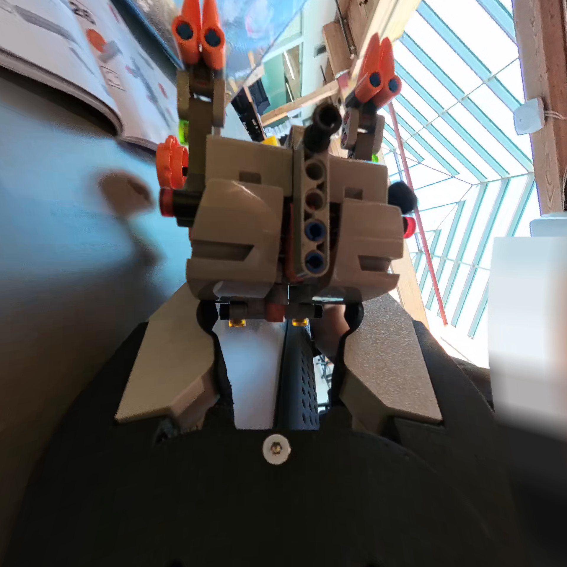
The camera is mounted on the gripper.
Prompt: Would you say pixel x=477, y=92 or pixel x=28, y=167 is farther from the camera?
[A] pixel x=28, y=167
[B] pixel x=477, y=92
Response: [B]

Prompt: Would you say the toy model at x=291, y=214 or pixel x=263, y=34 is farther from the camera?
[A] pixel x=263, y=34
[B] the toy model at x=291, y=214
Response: [A]

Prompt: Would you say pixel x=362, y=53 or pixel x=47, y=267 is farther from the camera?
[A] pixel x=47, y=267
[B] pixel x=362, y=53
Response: [B]

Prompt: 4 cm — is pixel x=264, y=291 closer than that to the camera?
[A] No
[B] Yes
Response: [A]

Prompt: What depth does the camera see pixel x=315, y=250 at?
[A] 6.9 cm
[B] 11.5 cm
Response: [A]

